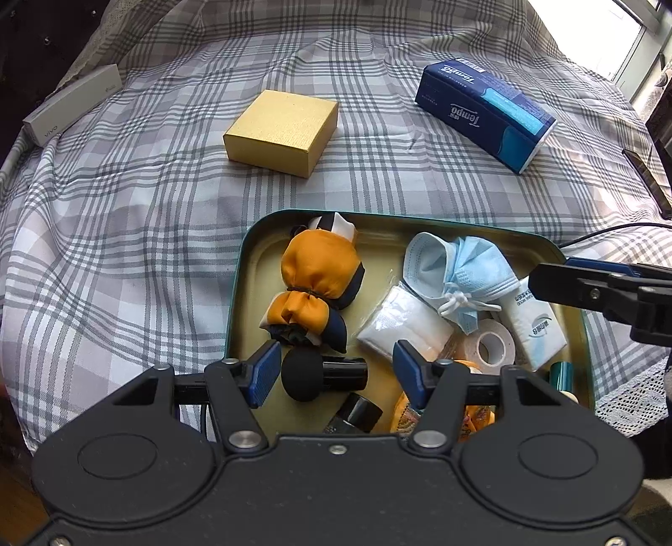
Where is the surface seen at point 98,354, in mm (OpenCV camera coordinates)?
(-157, 53, 155)

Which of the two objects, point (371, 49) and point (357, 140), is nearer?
point (357, 140)

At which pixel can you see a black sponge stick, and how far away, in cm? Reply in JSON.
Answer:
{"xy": [311, 374], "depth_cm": 18.7}

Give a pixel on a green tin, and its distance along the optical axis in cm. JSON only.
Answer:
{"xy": [240, 294], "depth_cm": 21.8}

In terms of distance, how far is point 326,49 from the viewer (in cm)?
41.5

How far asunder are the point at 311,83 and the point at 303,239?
26.7 cm

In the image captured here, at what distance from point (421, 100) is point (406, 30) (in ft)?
0.939

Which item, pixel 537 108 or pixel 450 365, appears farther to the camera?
pixel 537 108

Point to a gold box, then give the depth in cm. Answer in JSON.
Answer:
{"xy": [286, 130], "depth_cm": 25.9}

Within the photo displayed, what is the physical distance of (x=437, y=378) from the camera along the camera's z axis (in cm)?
9.9

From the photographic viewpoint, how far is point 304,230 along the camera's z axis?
0.743 ft

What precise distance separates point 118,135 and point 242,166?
211 millimetres

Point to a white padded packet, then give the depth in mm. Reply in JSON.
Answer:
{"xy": [399, 324], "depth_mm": 216}

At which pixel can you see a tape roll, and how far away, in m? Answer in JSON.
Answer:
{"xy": [493, 347], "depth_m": 0.223}

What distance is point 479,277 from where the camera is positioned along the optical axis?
212 millimetres

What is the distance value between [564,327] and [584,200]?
0.632ft

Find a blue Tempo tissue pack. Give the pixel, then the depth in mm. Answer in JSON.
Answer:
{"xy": [483, 109], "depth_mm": 285}

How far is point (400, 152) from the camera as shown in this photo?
12.01 inches

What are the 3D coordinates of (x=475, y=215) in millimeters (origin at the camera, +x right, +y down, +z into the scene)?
(134, -57, 283)

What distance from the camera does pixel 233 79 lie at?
1.187 feet

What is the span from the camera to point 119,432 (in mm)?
52

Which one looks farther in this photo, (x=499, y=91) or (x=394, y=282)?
(x=499, y=91)

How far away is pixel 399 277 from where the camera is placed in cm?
25.1
